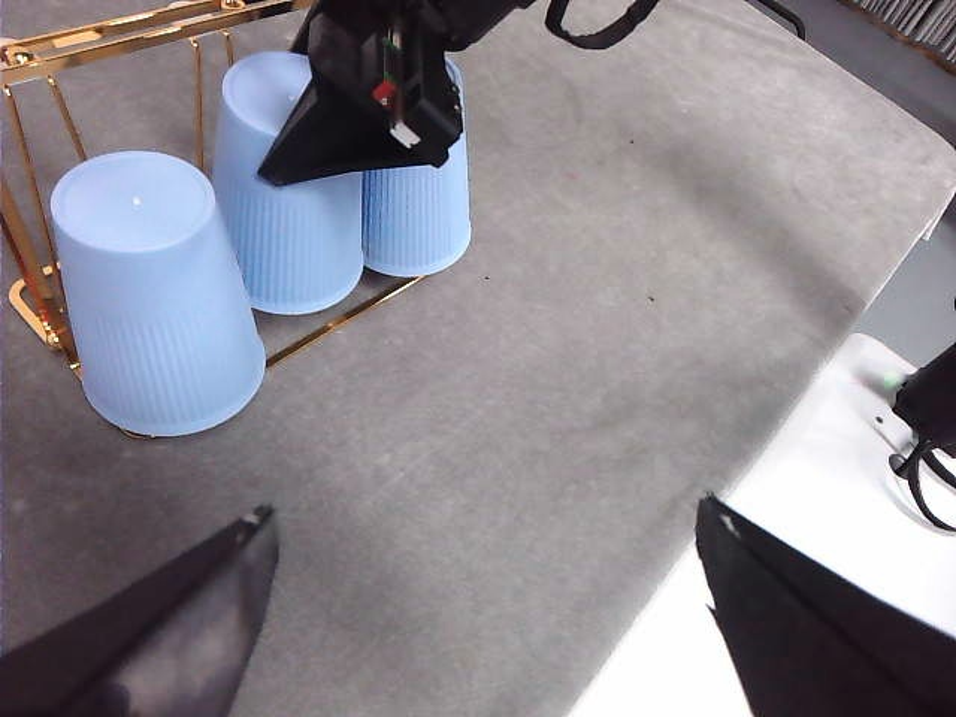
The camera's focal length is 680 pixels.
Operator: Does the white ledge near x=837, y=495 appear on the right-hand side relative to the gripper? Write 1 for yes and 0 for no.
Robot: 1
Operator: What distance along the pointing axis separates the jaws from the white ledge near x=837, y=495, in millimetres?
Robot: 289 millimetres
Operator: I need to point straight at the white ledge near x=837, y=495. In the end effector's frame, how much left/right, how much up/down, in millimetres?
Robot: right: 231 millimetres, down: 173 millimetres
